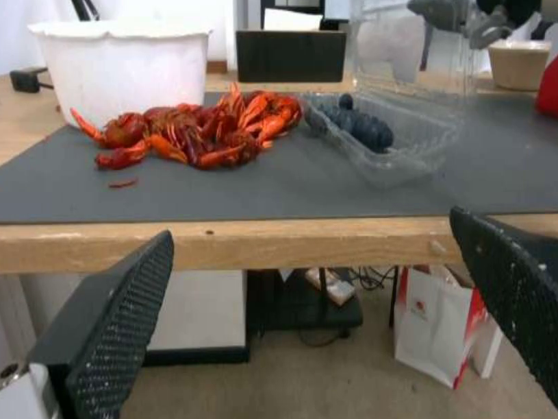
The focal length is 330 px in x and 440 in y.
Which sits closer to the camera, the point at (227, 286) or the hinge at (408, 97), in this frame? The hinge at (408, 97).
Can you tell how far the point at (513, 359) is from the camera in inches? 46.9 inches.
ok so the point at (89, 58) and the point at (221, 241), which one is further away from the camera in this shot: The point at (89, 58).
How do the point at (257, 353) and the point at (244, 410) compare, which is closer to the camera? The point at (244, 410).
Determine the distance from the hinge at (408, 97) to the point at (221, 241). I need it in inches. 9.3 inches.
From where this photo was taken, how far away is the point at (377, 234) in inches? 9.8 inches.
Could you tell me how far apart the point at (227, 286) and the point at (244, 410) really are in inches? 11.3 inches.
